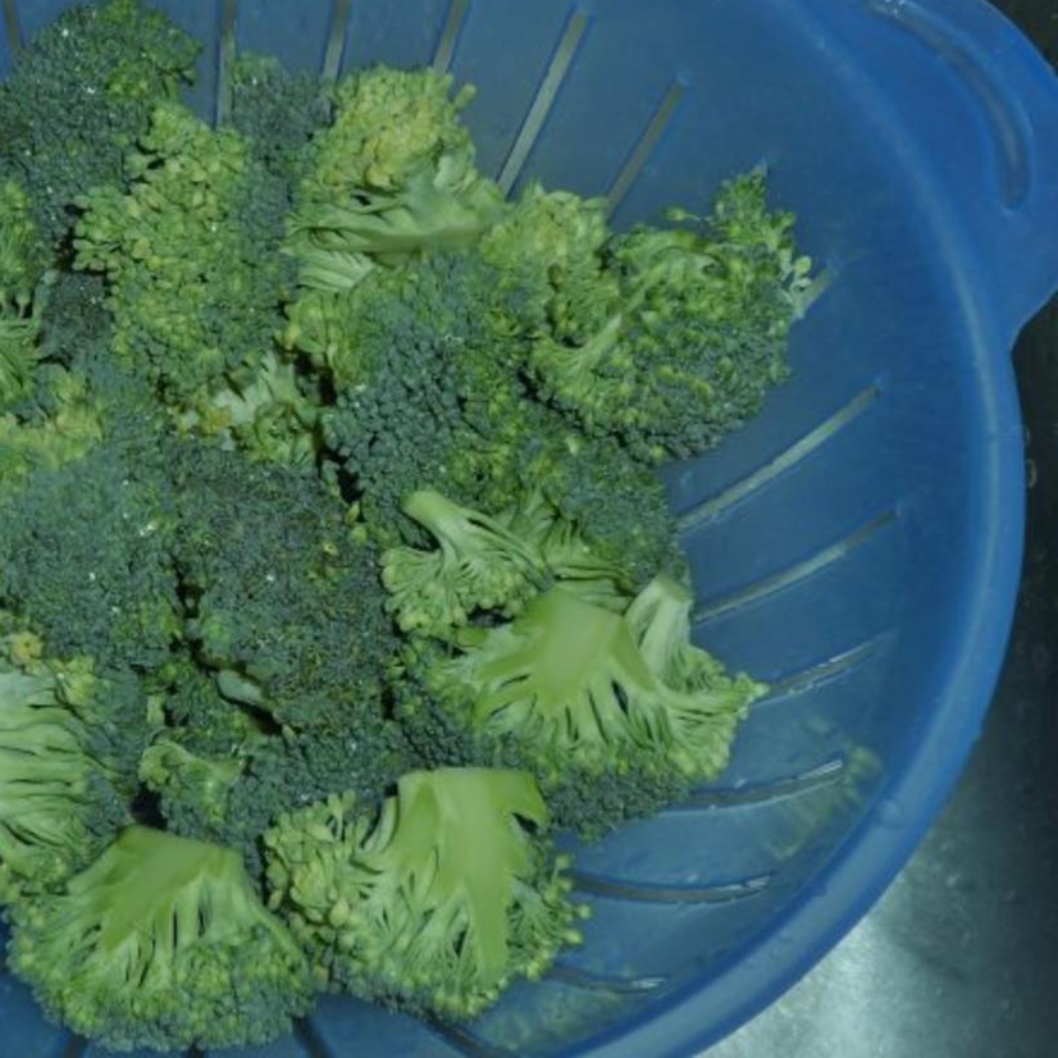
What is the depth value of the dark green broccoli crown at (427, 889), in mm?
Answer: 447
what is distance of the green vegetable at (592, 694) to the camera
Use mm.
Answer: 458
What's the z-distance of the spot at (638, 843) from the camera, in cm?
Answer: 47.7
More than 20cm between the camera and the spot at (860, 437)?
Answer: Yes.
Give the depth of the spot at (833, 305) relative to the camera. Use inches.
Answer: 18.4
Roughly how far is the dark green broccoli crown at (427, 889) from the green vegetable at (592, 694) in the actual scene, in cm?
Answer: 4.7
